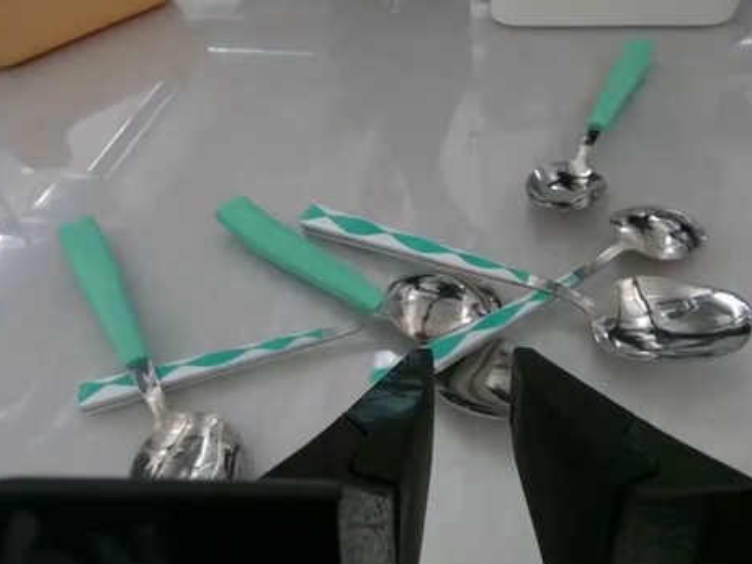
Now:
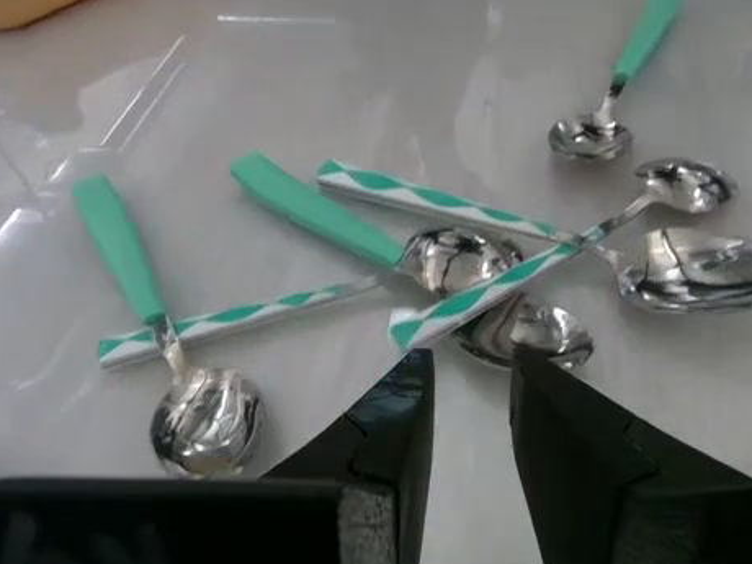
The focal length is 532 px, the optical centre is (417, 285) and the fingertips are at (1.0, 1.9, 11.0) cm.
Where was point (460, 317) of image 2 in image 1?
[439, 364]
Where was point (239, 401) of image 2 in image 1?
[219, 449]
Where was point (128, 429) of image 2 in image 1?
[108, 470]
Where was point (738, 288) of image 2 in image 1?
[701, 337]
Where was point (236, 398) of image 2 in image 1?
[216, 445]
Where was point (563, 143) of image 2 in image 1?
[539, 191]
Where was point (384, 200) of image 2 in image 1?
[367, 245]
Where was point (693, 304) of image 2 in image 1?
[661, 352]
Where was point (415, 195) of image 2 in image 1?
[397, 240]
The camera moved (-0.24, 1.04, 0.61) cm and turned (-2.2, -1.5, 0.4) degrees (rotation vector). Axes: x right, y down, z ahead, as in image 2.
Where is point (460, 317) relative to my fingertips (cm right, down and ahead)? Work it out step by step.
Same point in image 1: (439, 364)
Lens distortion: small
Corrected for the turn = (439, 364) rotated by (2.2, 1.5, -0.4) degrees = (453, 343)
Disparity in y = 343 - 317 = 26 px
Pixels from centre = 343 - 285 = 58 px
Depth = (focal length · move down - pixels from centre · move ahead) / disparity = (532 · 1.04 - 58 · 0.61) / 26 = (553.28 - 35.38) / 26 = 517.9 / 26 = 19.9 cm
Right of the camera = (x - centre x) · depth / focal length = (460 - 417) · 19.9 / 532 = 1.6 cm
Down from the camera = (y - centre y) · depth / focal length = (317 - 285) · 19.9 / 532 = 1.2 cm
Offset = (right, down, depth) - fingertips = (1.6, 1.2, 19.9) - (1.0, 1.9, 11.0) = (0.6, -0.7, 8.9) cm
Is that point where the fingertips would close? no
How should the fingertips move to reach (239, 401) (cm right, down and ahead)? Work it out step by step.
Same point in image 1: (219, 449)
Lens distortion: small
Corrected for the turn = (219, 449) rotated by (2.2, 1.5, -0.4) degrees = (238, 427)
Disparity in y = 427 - 401 = 26 px
Pixels from centre = 427 - 285 = 142 px
Depth = (focal length · move down - pixels from centre · move ahead) / disparity = (532 · 1.04 - 142 · 0.61) / 26 = (553.28 - 86.62) / 26 = 466.66 / 26 = 17.9 cm
Right of the camera = (x - centre x) · depth / focal length = (239 - 417) · 17.9 / 532 = -6.0 cm
Down from the camera = (y - centre y) · depth / focal length = (401 - 285) · 17.9 / 532 = 3.9 cm
Offset = (right, down, depth) - fingertips = (-6.0, 3.9, 17.9) - (1.0, 1.9, 11.0) = (-7.0, 2.0, 6.9) cm
Is that point where the fingertips would close? no
